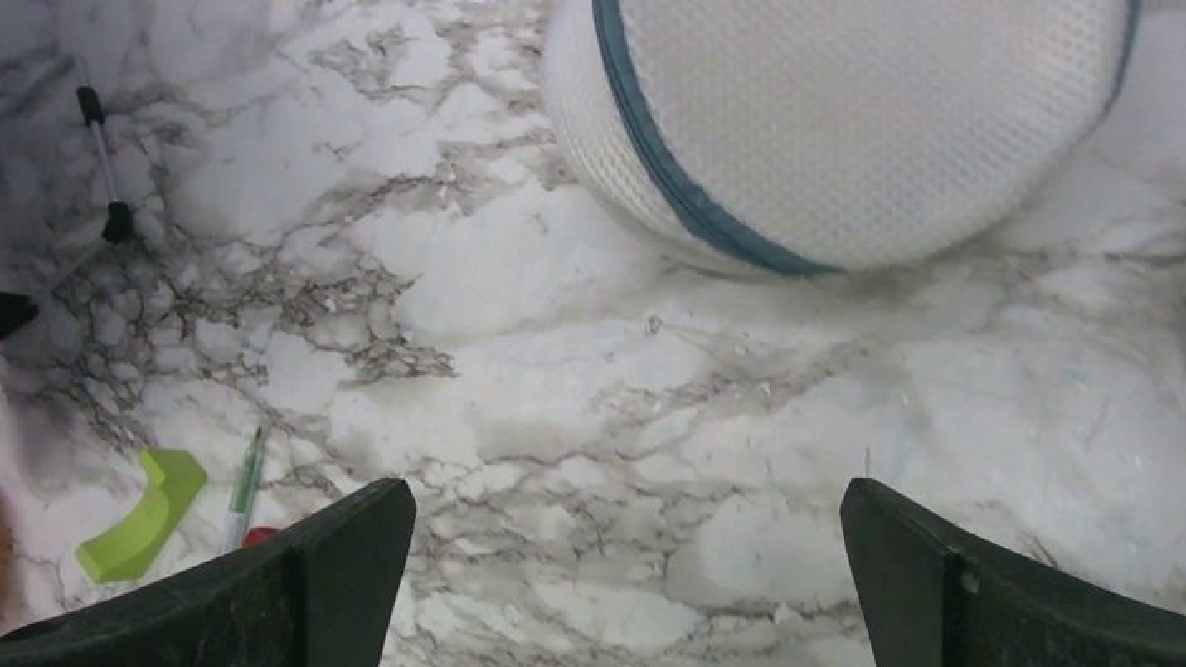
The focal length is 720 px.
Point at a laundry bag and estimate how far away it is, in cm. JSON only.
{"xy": [803, 136], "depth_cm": 20.6}
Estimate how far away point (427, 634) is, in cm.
33.9
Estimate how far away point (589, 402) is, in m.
0.325
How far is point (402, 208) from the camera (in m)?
0.374
